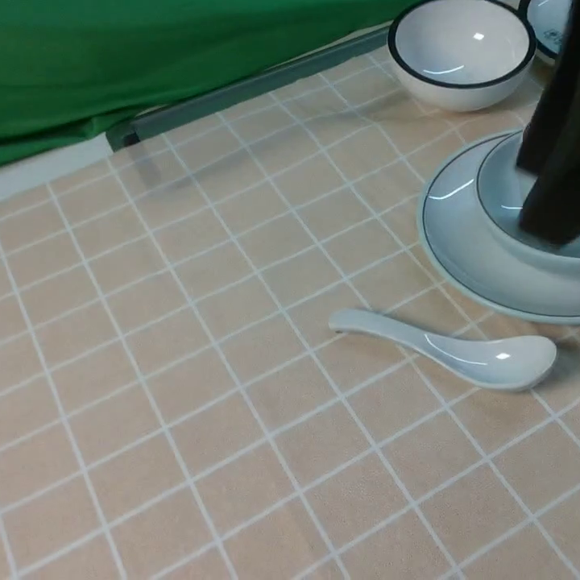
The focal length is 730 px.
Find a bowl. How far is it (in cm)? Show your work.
Location: (460, 41)
Edge pixels: (391, 55), (533, 55)
Size in pixels = 533 - 391 = 142 px
Physical size ≈ 10.6 cm
Depth = focal length × physical size / size in pixels = 730 × 10.6 / 142 = 54.5 cm
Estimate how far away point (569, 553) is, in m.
0.366
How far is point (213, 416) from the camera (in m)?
0.424
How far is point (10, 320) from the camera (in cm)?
47.7
